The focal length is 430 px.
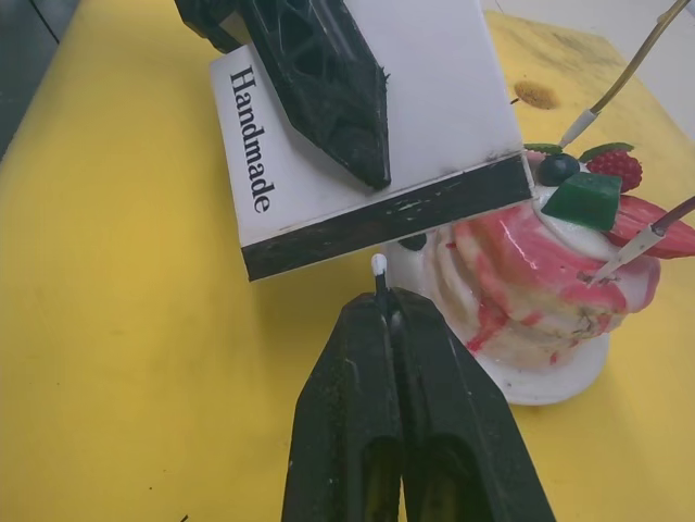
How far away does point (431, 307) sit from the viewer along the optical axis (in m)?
0.09

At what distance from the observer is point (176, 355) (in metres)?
0.15

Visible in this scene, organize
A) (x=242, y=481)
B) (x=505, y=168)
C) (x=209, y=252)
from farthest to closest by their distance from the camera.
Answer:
(x=209, y=252) > (x=242, y=481) > (x=505, y=168)

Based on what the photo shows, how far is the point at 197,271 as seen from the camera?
17.4 centimetres

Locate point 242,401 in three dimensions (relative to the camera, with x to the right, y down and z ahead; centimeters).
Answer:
(-3.7, 5.1, 15.0)

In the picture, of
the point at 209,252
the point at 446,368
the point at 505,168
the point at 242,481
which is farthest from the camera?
the point at 209,252

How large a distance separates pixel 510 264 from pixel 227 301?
10.7 centimetres

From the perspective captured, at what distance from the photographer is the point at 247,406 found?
15.0 centimetres

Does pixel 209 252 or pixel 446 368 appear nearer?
pixel 446 368

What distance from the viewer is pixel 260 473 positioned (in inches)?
5.47

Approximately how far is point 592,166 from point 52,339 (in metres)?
0.20

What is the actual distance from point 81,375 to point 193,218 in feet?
0.25

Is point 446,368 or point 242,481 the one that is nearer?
point 446,368

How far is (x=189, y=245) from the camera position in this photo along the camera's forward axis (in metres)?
0.18

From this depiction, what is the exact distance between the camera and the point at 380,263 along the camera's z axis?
4.43 inches

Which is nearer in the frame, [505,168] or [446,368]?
[446,368]

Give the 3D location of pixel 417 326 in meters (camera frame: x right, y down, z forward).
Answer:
(0.013, 0.012, 0.077)

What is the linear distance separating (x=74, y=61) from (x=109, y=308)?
15.3 centimetres

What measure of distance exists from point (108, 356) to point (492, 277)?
138 mm

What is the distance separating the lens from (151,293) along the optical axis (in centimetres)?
16.4

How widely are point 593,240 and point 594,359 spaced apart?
71mm

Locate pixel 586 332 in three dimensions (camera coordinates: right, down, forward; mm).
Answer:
(84, 26, 149)

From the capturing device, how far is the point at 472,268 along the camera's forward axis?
0.15 meters
